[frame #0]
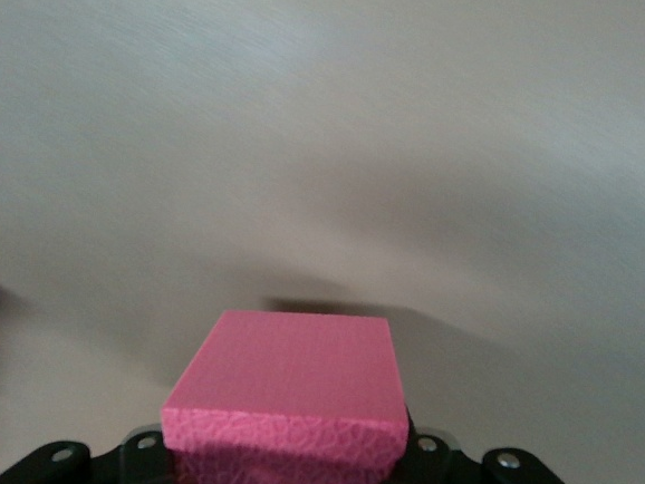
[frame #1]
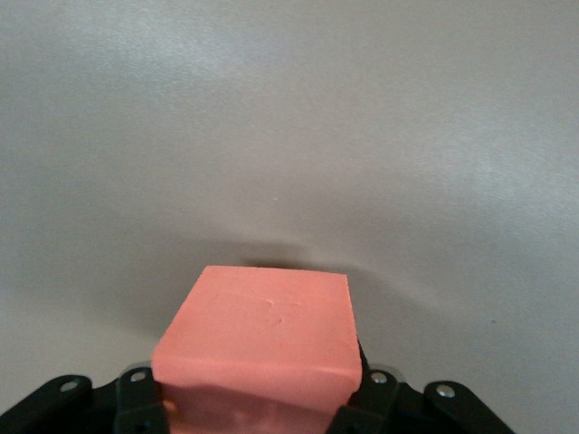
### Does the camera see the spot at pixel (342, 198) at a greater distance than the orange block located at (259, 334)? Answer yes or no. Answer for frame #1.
Yes

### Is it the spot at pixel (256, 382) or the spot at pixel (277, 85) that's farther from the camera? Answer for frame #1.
The spot at pixel (277, 85).

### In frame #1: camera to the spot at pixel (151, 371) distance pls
Estimated at 11.5 cm.

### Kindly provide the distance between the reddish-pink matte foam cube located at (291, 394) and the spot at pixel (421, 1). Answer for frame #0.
That's roughly 13.4 cm.

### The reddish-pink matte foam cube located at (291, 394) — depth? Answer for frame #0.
About 10.5 cm.

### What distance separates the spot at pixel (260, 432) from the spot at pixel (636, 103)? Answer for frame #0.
I'd say 16.2 cm.

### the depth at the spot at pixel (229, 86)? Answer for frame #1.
The camera is 16.9 cm from the spot at pixel (229, 86).

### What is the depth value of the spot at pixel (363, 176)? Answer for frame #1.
I'd estimate 17.6 cm.

